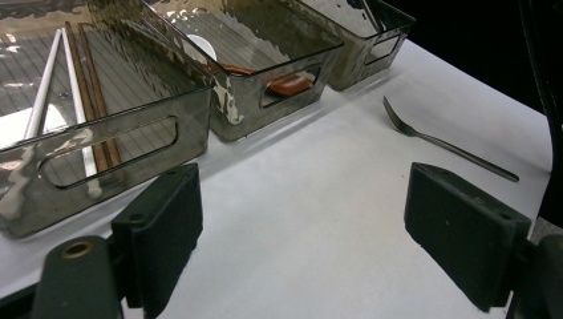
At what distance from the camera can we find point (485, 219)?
0.07 metres

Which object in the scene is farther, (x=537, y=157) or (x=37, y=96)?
(x=537, y=157)

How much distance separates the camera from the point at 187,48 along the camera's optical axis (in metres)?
0.24

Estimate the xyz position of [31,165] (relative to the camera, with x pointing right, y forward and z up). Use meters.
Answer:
(-0.133, 0.152, -0.003)

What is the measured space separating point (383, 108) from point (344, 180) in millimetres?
153

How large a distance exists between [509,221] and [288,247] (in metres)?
0.17

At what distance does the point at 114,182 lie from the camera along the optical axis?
0.672 feet

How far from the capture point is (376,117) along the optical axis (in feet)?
1.20

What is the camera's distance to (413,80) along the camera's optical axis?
0.46 m

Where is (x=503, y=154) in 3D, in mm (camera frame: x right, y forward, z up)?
(297, 378, 6)

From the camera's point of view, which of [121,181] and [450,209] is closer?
[450,209]

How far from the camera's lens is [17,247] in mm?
180

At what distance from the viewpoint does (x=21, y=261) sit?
6.91 inches

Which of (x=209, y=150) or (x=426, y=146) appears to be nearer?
(x=209, y=150)

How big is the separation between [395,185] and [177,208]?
0.26 metres

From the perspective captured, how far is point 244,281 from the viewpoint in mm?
199

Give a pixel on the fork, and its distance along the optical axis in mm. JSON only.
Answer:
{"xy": [445, 141], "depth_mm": 363}

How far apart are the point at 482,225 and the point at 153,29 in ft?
0.97
